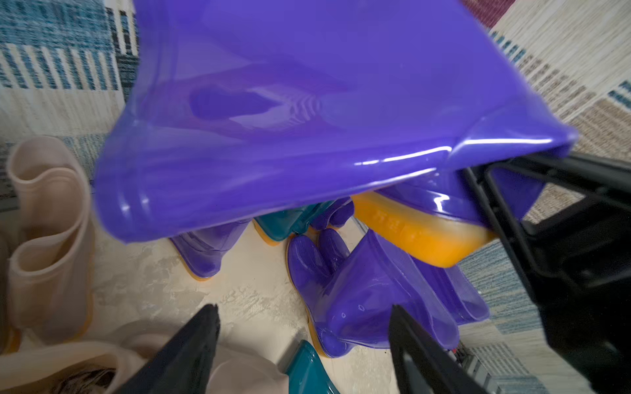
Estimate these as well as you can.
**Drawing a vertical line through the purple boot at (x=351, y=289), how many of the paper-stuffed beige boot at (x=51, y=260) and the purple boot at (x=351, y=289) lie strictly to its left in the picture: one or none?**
one

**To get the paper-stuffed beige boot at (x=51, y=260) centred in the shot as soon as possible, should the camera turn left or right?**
left

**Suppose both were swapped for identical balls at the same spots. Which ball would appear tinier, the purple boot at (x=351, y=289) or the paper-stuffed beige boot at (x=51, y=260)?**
the purple boot

